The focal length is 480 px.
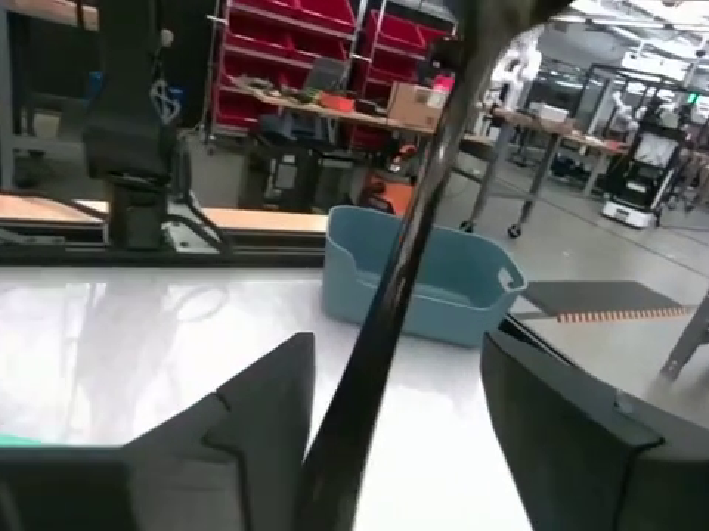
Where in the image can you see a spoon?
(402,295)

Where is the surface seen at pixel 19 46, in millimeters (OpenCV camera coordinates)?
(-1560, -1022, 2197)

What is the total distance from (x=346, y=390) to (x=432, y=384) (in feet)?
1.115

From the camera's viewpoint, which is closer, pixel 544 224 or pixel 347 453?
pixel 347 453

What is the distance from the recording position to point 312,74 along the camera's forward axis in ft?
11.614

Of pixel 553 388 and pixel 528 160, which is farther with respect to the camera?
pixel 528 160

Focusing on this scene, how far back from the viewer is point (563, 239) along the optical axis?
425.7 cm

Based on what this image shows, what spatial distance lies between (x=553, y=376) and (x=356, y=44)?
448.4cm

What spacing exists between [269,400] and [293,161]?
2.778 metres

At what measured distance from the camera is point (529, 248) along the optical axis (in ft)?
12.516

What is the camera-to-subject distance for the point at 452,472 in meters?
0.322

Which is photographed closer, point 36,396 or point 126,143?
point 36,396

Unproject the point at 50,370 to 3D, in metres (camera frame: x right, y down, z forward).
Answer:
(-0.206, 0.071, 0.320)

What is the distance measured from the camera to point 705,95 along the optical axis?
4.991 metres

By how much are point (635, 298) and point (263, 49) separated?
10.703 ft

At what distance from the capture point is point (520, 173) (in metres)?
4.766

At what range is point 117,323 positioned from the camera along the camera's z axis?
0.383 metres

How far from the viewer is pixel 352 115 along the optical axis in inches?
112.62
